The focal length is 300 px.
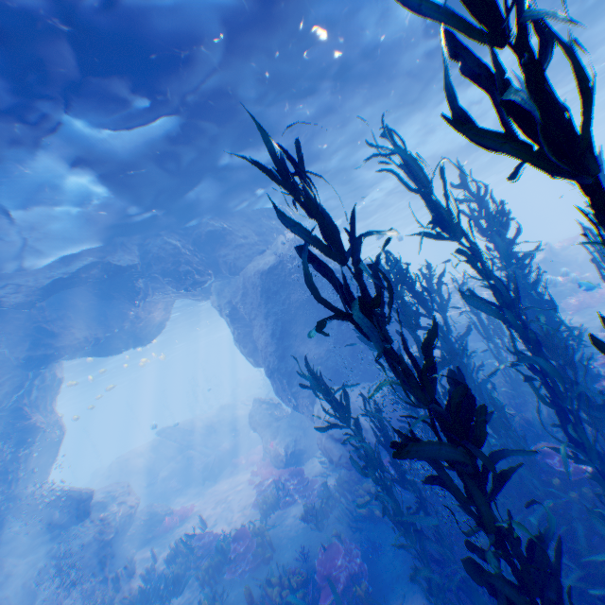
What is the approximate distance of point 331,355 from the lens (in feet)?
43.4

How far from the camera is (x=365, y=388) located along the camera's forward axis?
12477mm

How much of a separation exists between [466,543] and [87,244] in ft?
45.7

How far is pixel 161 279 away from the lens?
13.8m

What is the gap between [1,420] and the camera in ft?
43.2

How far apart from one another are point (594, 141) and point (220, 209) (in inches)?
3415

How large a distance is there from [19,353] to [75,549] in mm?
8149

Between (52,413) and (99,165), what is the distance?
14.5 m

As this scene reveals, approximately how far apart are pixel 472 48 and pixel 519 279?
10.2 meters

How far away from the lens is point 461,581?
5938 millimetres

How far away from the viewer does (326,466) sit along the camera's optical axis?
13.1 metres

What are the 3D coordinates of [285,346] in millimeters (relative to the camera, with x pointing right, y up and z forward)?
(-785, -1972, 13570)

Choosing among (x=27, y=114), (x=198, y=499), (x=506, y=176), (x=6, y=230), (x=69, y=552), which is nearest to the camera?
(x=27, y=114)

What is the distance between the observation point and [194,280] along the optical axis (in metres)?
13.6

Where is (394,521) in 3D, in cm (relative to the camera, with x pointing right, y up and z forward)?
(190, -451, 624)

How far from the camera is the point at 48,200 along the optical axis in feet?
28.7

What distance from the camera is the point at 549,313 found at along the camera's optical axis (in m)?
7.24

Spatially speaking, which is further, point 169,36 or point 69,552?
point 69,552

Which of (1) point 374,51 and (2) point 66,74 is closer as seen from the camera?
(2) point 66,74

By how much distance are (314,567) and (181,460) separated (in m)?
19.3

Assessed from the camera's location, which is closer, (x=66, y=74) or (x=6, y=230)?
(x=66, y=74)

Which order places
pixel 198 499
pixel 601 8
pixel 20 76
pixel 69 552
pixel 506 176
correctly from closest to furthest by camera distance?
pixel 20 76 → pixel 69 552 → pixel 601 8 → pixel 198 499 → pixel 506 176

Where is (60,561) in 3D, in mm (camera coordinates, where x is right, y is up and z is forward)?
(-9343, -9999, 11656)
